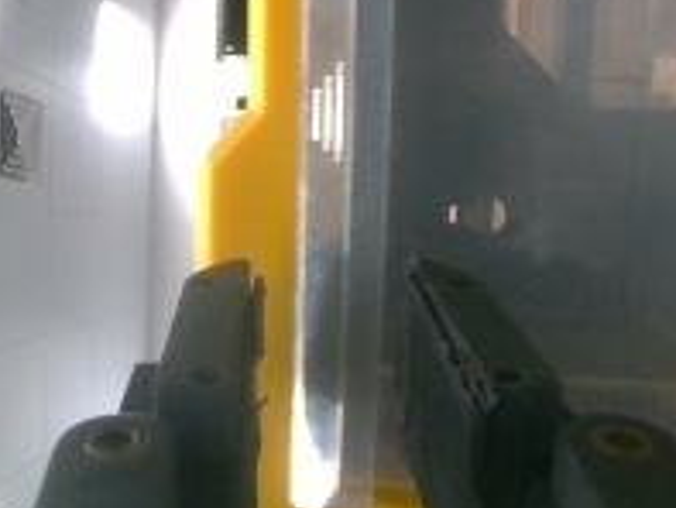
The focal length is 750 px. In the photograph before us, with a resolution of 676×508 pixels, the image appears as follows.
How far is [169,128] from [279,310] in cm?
378.7

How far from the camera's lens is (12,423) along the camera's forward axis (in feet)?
8.782

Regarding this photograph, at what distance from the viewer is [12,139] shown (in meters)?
2.705

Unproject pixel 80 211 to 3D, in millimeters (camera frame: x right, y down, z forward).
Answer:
(-1103, -183, 3092)

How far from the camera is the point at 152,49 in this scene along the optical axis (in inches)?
147.17

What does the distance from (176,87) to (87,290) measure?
119.9 centimetres

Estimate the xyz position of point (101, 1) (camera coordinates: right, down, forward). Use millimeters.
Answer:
(-1048, -1113, 3222)

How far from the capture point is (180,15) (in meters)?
3.768

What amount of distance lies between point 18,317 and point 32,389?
0.304m

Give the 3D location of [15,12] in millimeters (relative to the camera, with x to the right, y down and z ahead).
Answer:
(-1225, -919, 2729)

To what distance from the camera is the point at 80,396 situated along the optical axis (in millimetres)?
3095

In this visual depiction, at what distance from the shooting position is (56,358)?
2941 mm

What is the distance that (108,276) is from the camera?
328.4 centimetres

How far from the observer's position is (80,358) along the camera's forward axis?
3093 millimetres

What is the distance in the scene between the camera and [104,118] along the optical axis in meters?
3.241
